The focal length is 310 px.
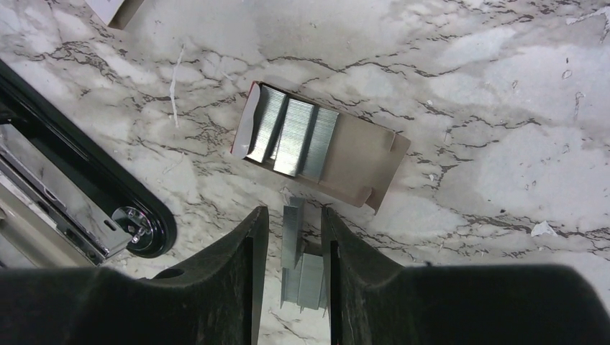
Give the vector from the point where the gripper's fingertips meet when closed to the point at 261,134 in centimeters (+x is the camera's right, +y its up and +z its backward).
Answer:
(-1.7, 3.8, -0.1)

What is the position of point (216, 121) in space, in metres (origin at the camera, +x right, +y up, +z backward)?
(-0.047, 0.028, -0.164)

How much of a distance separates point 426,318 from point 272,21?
143 mm

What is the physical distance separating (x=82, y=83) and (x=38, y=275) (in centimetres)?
18.3

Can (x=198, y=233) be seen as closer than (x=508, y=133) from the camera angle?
No

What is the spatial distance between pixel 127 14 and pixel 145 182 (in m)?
0.09

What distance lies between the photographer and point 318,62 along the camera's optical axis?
0.473ft

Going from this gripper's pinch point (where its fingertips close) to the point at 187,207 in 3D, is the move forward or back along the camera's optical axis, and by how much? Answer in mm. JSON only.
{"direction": "forward", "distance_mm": 36}

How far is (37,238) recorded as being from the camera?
0.21 metres

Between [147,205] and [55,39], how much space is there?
0.10m

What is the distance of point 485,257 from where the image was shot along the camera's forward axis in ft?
0.51

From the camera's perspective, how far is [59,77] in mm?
177

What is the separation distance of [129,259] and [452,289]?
0.743 ft

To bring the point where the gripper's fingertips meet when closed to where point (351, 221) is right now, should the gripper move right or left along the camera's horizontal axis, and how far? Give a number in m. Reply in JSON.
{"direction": "right", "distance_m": 0.029}

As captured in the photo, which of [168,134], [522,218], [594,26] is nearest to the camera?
[594,26]

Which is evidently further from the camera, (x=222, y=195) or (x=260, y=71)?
(x=222, y=195)

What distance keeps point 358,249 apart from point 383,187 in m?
0.07

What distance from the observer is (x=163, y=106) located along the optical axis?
0.551ft

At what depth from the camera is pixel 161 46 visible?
158 millimetres

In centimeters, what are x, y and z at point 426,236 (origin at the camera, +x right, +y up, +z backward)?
(6.1, -3.2, -15.8)

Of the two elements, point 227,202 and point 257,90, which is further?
point 227,202

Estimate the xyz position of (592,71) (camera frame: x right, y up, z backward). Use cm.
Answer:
(11.4, 4.1, -12.3)

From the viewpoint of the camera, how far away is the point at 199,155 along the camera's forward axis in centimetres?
17.2

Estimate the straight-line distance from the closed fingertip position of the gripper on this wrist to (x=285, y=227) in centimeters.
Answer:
2.0

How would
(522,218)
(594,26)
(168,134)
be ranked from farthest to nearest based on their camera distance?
1. (168,134)
2. (522,218)
3. (594,26)

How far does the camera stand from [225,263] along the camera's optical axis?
0.08m

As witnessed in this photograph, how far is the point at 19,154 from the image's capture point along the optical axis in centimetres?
16.9
